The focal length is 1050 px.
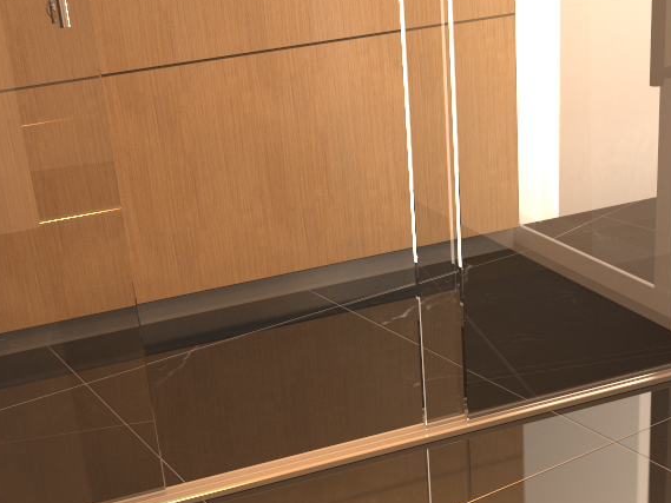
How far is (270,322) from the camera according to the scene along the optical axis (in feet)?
12.4

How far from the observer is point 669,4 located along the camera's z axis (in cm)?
277

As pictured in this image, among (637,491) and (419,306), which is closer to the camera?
(637,491)

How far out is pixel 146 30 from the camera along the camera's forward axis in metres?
3.52

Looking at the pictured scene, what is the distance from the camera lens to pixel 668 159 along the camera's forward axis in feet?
9.52

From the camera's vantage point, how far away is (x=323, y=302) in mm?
3925

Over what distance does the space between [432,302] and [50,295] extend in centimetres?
100

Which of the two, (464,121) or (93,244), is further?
(464,121)

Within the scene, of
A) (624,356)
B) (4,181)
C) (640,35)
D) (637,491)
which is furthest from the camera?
(624,356)

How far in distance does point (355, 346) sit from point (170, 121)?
1011 millimetres

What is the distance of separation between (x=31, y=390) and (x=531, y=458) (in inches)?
50.5

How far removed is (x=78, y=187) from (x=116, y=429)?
2.03 feet

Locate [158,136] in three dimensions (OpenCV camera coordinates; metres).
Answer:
(-0.62, -0.40, 3.63)

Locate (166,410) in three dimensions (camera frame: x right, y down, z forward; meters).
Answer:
(-0.52, 0.49, 3.16)

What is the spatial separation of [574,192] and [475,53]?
487mm

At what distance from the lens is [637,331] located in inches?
119

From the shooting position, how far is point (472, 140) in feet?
8.74

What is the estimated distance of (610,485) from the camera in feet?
8.49

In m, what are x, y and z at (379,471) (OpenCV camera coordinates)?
(0.11, 0.58, 2.72)

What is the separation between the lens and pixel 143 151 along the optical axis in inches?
143

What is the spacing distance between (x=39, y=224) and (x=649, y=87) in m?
1.60

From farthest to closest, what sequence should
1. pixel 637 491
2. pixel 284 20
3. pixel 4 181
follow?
pixel 284 20, pixel 637 491, pixel 4 181

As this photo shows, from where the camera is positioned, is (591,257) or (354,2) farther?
(354,2)
